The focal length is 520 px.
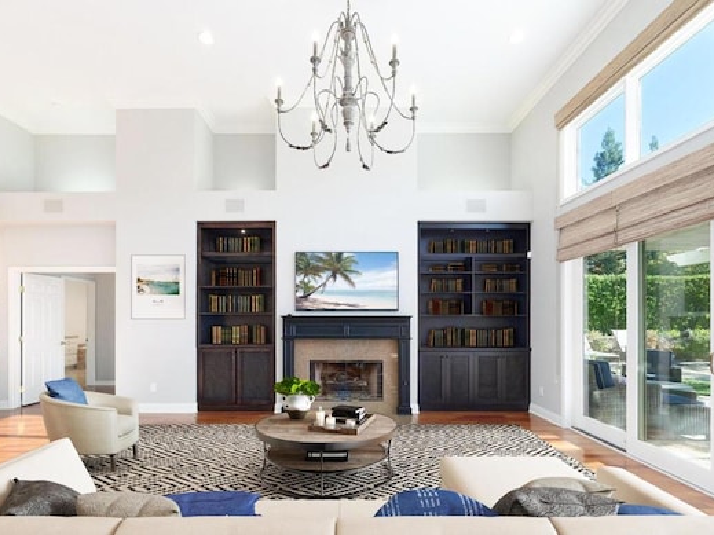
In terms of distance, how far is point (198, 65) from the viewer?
5.95m

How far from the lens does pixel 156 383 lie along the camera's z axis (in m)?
6.78

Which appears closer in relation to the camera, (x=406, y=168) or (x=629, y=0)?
(x=629, y=0)

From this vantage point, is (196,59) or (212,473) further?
(196,59)

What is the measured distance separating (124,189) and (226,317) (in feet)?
7.24

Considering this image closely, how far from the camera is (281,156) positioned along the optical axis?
6.94m

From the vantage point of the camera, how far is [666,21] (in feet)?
13.7

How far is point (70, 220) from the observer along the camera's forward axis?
22.5 feet

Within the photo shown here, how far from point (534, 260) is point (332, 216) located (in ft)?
9.04

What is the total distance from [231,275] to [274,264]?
66 centimetres

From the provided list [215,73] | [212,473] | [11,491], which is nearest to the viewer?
[11,491]

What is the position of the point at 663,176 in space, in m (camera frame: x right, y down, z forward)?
(2.40, -0.71, 4.18)

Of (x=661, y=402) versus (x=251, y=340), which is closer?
(x=661, y=402)

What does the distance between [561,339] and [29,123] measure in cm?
804

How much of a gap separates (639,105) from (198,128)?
525 cm

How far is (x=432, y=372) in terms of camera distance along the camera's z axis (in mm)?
7131

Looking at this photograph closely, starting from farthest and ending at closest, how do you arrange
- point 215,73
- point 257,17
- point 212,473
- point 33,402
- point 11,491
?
1. point 33,402
2. point 215,73
3. point 257,17
4. point 212,473
5. point 11,491

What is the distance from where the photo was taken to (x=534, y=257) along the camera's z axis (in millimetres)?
7042

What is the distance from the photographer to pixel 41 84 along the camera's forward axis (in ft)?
20.9

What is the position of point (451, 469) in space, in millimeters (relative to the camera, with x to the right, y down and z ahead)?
(527, 1128, 2929)

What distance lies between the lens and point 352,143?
278 inches

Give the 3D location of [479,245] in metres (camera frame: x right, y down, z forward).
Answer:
(1.71, -0.31, 7.39)

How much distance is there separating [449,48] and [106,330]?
8005 mm
